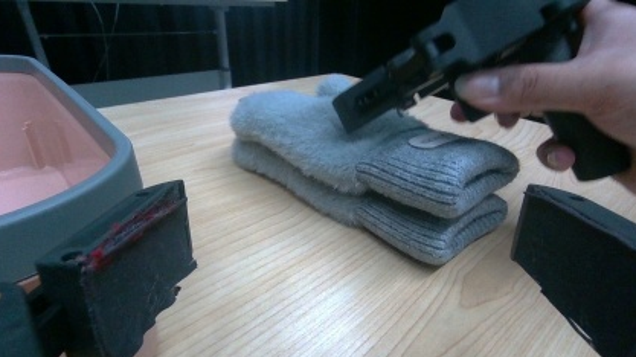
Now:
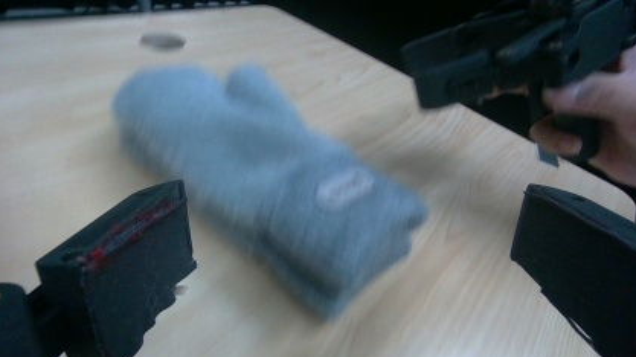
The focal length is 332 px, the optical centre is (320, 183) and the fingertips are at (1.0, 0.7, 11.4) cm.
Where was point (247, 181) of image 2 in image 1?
[346, 148]
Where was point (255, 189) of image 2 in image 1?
[354, 153]
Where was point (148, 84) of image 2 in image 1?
[258, 98]
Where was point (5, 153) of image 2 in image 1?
[150, 170]
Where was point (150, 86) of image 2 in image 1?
[259, 99]
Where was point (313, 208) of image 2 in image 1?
[408, 147]
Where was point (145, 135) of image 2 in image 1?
[259, 128]
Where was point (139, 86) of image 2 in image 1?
[252, 99]
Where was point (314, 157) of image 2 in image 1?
[402, 128]
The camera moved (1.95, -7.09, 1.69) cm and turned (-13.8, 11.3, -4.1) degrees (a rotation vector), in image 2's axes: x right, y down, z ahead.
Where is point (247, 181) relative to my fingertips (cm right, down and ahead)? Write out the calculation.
Same point in image 1: (346, 148)
Lens distortion: small
With the camera's turn undone = (346, 148) rotated by (13.8, -11.3, 4.1) degrees = (285, 63)
Disparity in y = 63 - 181 = -118 px
Pixels from centre = 63 - 183 = -120 px
Depth = (focal length * move down - pixels from centre * move ahead) / disparity = (332 * (-7.09) - (-120) * 1.69) / (-118) = (-2353.88 - (-202.8)) / (-118) = -2151.08 / (-118) = 18.2 cm
Right of the camera = (x - centre x) * depth / focal length = (247 - 320) * 18.2 / 332 = -4.0 cm
Down from the camera = (y - centre y) * depth / focal length = (181 - 183) * 18.2 / 332 = -0.1 cm
From the fingertips = (right, down, depth) - fingertips = (-4.0, -0.1, 18.2) - (1.0, 0.7, 11.4) = (-5.0, -0.8, 6.8) cm
Between the fingers? no
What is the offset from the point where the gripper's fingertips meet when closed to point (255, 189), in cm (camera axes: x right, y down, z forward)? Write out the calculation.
Same point in image 1: (354, 153)
Lens distortion: small
With the camera's turn undone = (354, 153) rotated by (13.8, -11.3, 4.1) degrees = (293, 69)
Disparity in y = 69 - 189 = -120 px
Pixels from centre = 69 - 183 = -114 px
Depth = (focal length * move down - pixels from centre * move ahead) / disparity = (332 * (-7.09) - (-114) * 1.69) / (-120) = (-2353.88 - (-192.66)) / (-120) = -2161.22 / (-120) = 18.0 cm
Right of the camera = (x - centre x) * depth / focal length = (255 - 320) * 18.0 / 332 = -3.5 cm
Down from the camera = (y - centre y) * depth / focal length = (189 - 183) * 18.0 / 332 = 0.3 cm
From the fingertips = (right, down, depth) - fingertips = (-3.5, 0.3, 18.0) - (1.0, 0.7, 11.4) = (-4.5, -0.4, 6.6) cm
Between the fingers? no
